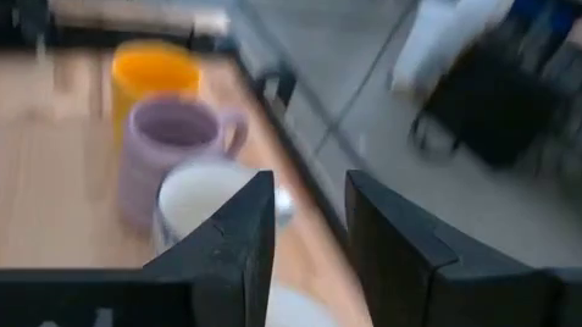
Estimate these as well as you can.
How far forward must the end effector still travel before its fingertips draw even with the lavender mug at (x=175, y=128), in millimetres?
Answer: 238 mm
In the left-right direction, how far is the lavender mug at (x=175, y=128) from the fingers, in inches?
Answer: Left: 4.1 in
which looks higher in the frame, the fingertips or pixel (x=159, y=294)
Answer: The fingertips
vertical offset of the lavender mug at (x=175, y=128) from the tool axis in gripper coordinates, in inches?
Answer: Down: 3.2 in
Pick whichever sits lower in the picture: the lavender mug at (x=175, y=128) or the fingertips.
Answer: The fingertips
